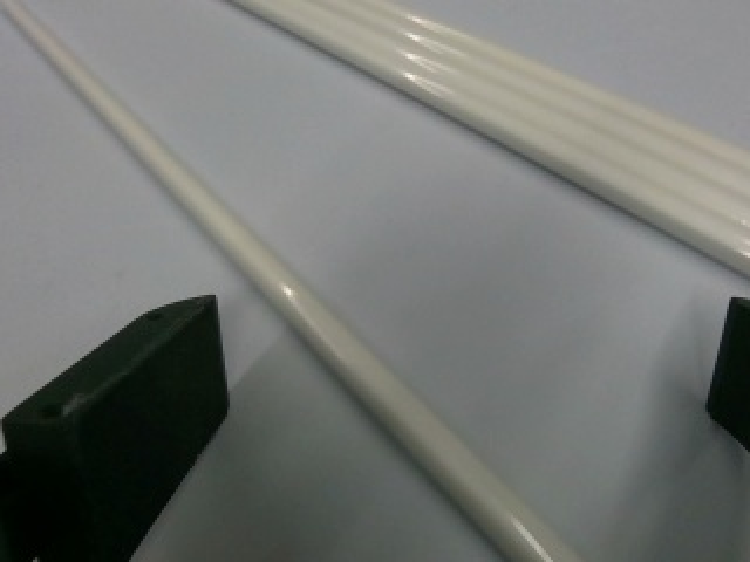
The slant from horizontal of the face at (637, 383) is 0°.
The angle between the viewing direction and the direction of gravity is 26°.
